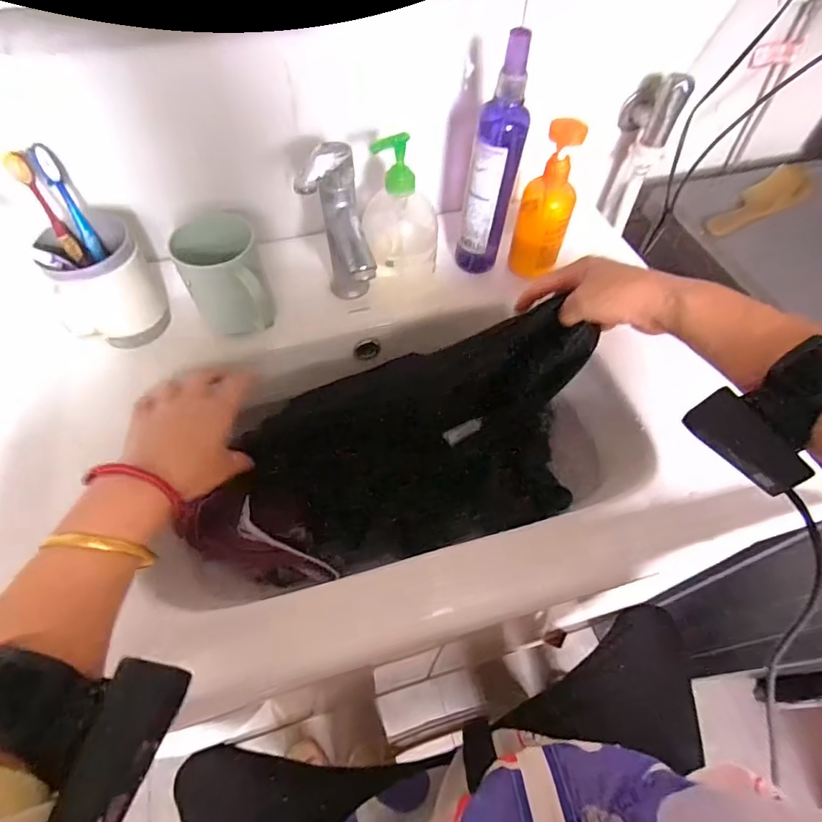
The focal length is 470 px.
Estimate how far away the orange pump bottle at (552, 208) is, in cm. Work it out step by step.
Edges: (575, 118), (522, 278)
True size ≈ 17.7 cm
Size in pixels = sqrt((575 - 522)^2 + (278 - 118)^2) = 169 px
Depth = focal length * true size / size in pixels = 470 * 17.7 / 169 = 49.2 cm
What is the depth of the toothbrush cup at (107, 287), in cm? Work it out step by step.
Edges: (91, 208), (154, 339)
True size ≈ 14.9 cm
Size in pixels = sqrt((154 - 91)^2 + (339 - 208)^2) = 145 px
Depth = focal length * true size / size in pixels = 470 * 14.9 / 145 = 48.3 cm
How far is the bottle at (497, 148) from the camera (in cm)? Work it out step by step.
Edges: (528, 28), (467, 272)
True size ≈ 26.1 cm
Size in pixels = sqrt((528 - 467)^2 + (272 - 28)^2) = 252 px
Depth = focal length * true size / size in pixels = 470 * 26.1 / 252 = 48.7 cm
